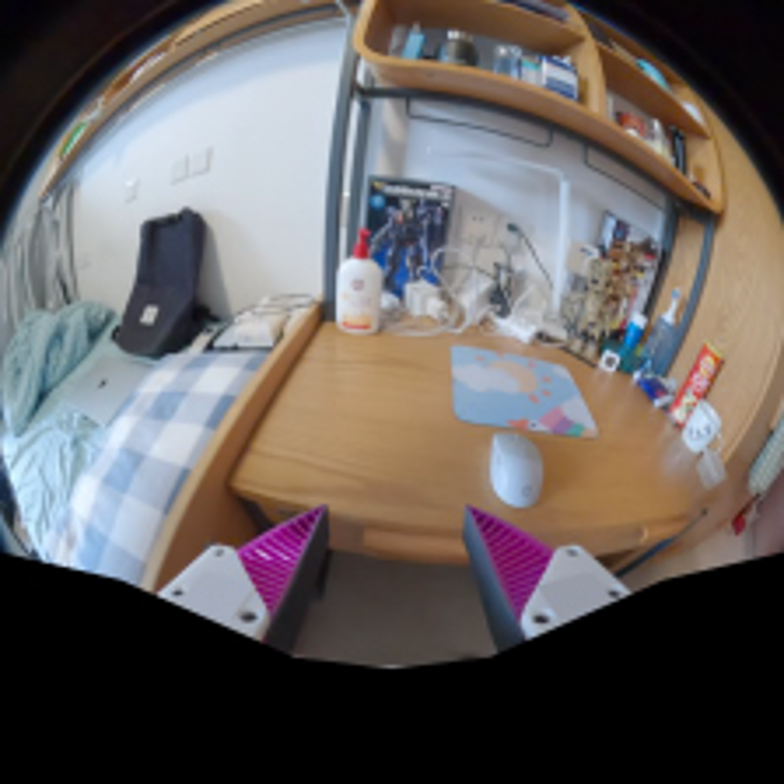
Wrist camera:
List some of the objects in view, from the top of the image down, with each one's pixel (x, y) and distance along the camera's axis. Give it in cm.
- robot model kit box: [407, 222]; 62.3 cm
- white bottle with red cap: [358, 278]; 53.1 cm
- black backpack: [162, 309]; 77.6 cm
- white charging cable: [474, 313]; 65.7 cm
- white charging cable: [446, 323]; 67.0 cm
- blue mouse pad: [488, 386]; 50.4 cm
- white computer mouse: [516, 467]; 31.1 cm

